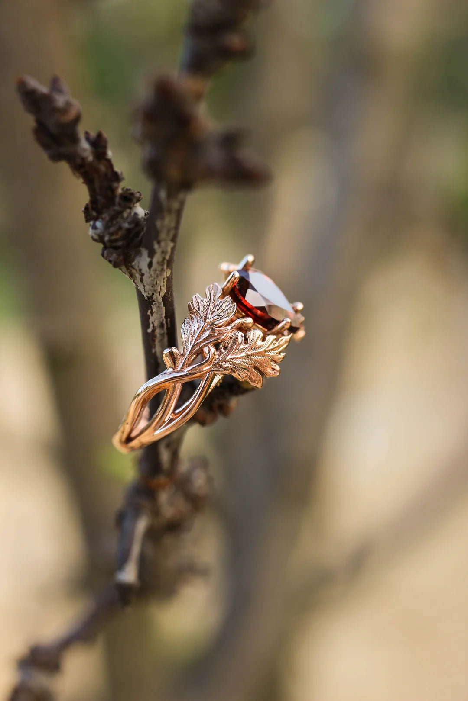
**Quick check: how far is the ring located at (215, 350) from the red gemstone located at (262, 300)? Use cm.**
0.8 cm

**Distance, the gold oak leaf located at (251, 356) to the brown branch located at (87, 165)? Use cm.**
2.4 cm

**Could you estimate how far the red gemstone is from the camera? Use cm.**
8.3 cm

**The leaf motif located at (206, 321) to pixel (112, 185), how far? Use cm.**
1.7 cm

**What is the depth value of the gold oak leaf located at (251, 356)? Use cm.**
8.0 cm

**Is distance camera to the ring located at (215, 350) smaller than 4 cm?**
No

